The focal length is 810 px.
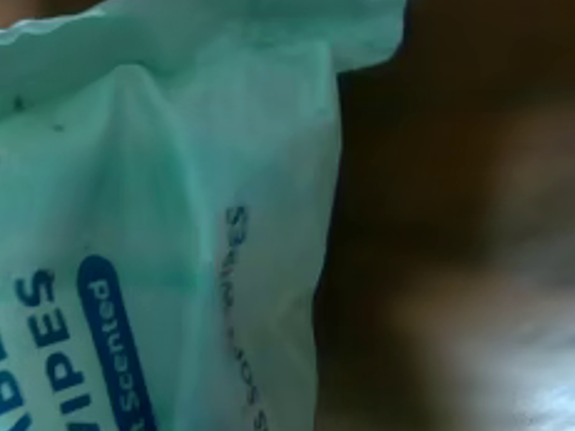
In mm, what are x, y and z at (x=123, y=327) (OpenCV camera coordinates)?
(-14, 10, 68)

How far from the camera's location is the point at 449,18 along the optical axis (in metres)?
0.081

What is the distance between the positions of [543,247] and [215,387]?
40mm

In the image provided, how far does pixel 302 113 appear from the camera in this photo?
0.253 feet

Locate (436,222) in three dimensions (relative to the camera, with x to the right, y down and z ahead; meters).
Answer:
(0.016, 0.001, 0.092)

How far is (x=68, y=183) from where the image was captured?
6.9cm

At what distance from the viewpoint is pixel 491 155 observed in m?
0.086

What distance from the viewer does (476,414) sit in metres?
0.103

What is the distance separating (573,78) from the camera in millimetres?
79

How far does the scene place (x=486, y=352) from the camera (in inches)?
3.84

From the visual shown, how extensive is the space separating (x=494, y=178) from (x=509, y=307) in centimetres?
1.6

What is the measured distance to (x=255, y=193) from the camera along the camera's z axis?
7.2cm

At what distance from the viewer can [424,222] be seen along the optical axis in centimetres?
9.3

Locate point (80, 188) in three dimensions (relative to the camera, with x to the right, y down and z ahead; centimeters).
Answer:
(-1.8, -0.2, 6.9)

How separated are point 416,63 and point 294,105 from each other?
1.5cm

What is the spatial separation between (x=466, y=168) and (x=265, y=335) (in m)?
0.030
